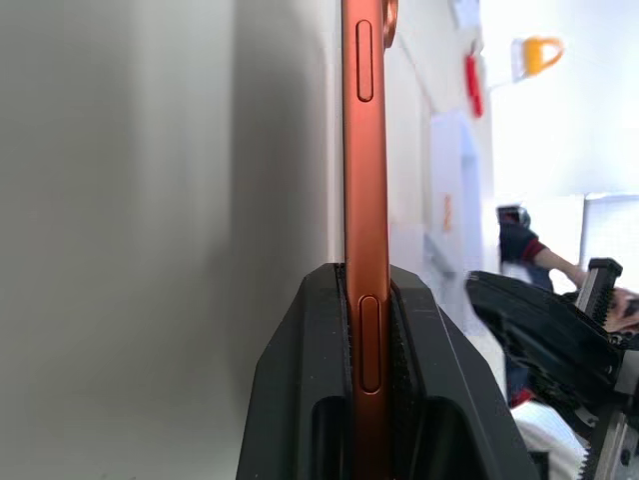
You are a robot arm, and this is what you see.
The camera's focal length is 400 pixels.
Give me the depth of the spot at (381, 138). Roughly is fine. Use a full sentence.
The spot at (381, 138) lies at roughly 3 in from the camera.
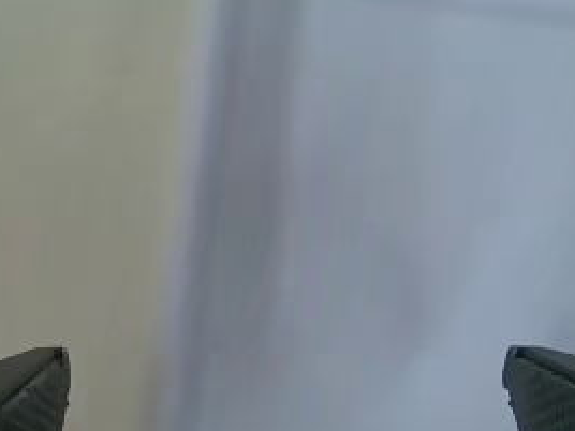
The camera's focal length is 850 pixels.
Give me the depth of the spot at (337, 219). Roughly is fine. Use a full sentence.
The spot at (337, 219) lies at roughly 6 in from the camera.
